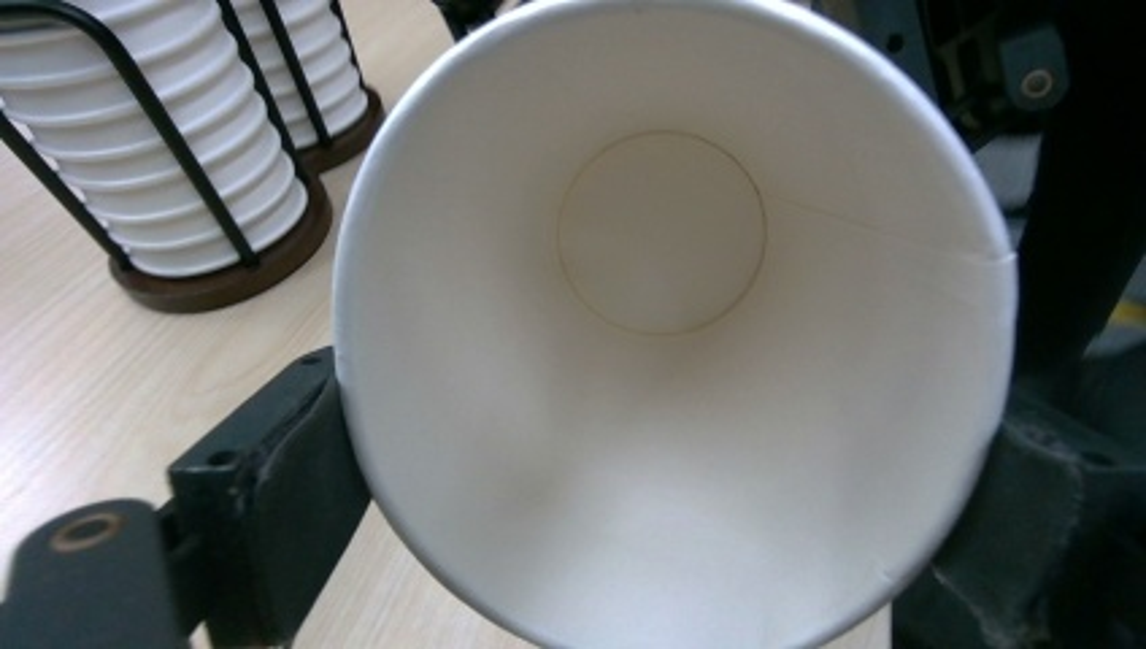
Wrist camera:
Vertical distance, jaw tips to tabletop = 0.090 meters
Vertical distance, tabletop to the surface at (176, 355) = 0.000 meters
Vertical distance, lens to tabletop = 0.180 meters
